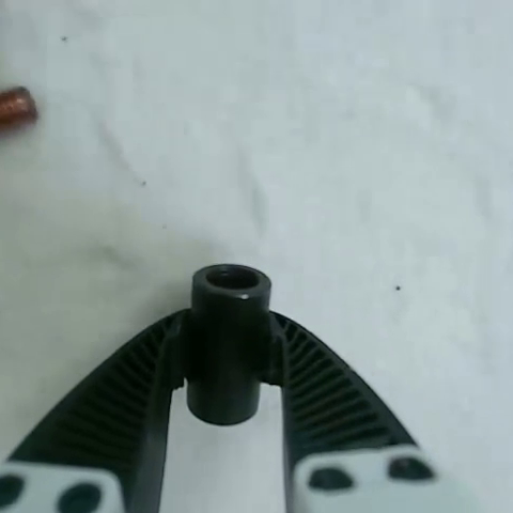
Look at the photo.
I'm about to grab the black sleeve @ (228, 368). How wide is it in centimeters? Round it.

around 2 cm

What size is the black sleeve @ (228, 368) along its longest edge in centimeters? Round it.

around 4 cm

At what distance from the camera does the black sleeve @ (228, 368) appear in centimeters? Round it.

around 12 cm

